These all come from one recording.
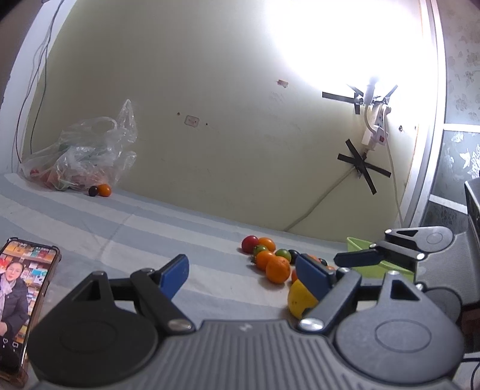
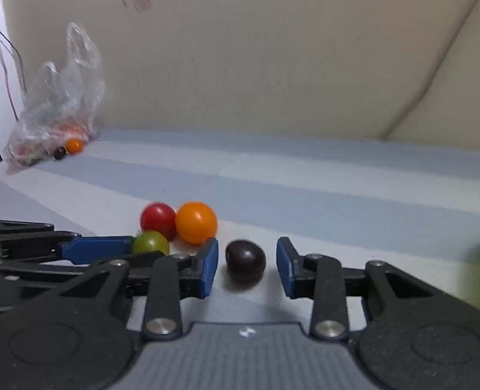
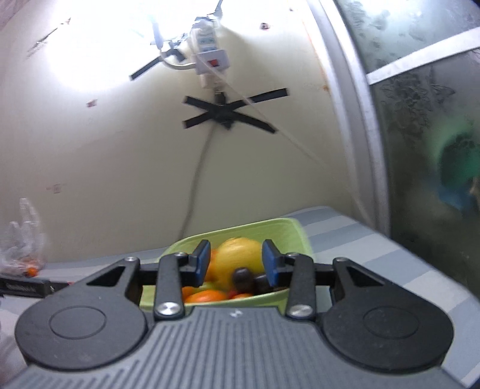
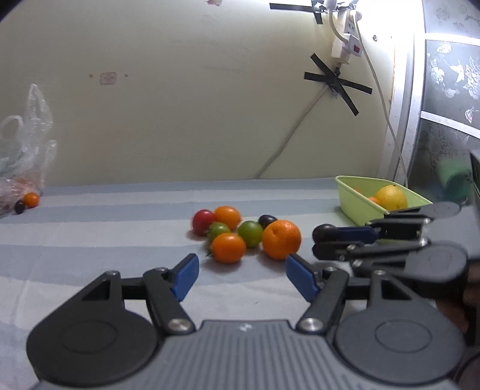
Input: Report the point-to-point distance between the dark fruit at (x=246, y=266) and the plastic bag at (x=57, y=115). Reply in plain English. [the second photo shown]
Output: Measured point to point, the dark fruit at (x=246, y=266) and the plastic bag at (x=57, y=115) are 0.476 metres apart.
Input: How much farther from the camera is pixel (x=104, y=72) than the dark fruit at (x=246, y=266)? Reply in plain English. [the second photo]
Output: Measured from the camera, pixel (x=104, y=72) sits behind the dark fruit at (x=246, y=266) by 0.303 metres.
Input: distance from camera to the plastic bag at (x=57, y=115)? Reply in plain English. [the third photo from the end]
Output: Along the camera's viewing axis, the plastic bag at (x=57, y=115) is 0.434 metres out.
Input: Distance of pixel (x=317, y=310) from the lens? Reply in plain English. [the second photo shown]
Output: From where the picture was taken, pixel (x=317, y=310) is about 0.066 metres away.
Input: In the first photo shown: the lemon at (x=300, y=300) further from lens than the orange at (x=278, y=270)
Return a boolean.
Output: False
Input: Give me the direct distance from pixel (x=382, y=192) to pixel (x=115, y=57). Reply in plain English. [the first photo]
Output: Measured point to point, pixel (x=382, y=192) and pixel (x=115, y=57) are 0.940 metres apart.
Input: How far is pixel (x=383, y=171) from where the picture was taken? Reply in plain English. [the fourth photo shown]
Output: The distance from the camera to pixel (x=383, y=171) is 0.621 metres.
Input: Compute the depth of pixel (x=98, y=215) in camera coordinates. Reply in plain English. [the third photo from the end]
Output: The estimated depth of pixel (x=98, y=215) from the camera is 0.266 metres.
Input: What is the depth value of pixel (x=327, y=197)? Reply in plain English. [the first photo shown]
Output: Pixel (x=327, y=197) lies at roughly 0.634 metres from the camera.
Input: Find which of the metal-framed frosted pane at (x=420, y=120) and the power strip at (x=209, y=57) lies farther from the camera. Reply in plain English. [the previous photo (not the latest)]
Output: Given the metal-framed frosted pane at (x=420, y=120) and the power strip at (x=209, y=57), the farther one from the lens is the power strip.
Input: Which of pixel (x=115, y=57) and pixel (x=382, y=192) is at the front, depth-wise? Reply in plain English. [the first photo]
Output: In the comparison between pixel (x=115, y=57) and pixel (x=382, y=192), the closer to the camera is pixel (x=115, y=57).
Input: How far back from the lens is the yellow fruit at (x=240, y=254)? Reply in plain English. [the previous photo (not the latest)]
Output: The depth of the yellow fruit at (x=240, y=254) is 0.228 metres.
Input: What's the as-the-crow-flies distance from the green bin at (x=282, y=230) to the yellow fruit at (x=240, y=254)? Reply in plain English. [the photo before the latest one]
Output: Taking depth into account, the green bin at (x=282, y=230) and the yellow fruit at (x=240, y=254) are 0.091 metres apart.
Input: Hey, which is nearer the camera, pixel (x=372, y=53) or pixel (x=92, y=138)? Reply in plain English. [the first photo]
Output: Of pixel (x=92, y=138) and pixel (x=372, y=53), the one nearer the lens is pixel (x=92, y=138).
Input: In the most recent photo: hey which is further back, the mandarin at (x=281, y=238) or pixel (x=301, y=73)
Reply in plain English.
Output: Of the two, the mandarin at (x=281, y=238) and pixel (x=301, y=73), the farther is pixel (x=301, y=73).
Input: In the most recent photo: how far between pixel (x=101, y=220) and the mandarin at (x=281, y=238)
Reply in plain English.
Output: The distance from pixel (x=101, y=220) to the mandarin at (x=281, y=238) is 0.236 metres.
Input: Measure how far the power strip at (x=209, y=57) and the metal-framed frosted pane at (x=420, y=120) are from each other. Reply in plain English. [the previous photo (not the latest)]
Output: The vector from the power strip at (x=209, y=57) to the metal-framed frosted pane at (x=420, y=120) has a length of 0.397 metres.
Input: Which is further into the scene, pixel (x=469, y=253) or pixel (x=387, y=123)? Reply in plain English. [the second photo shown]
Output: Comparing pixel (x=387, y=123) and pixel (x=469, y=253), the more distant object is pixel (x=387, y=123).
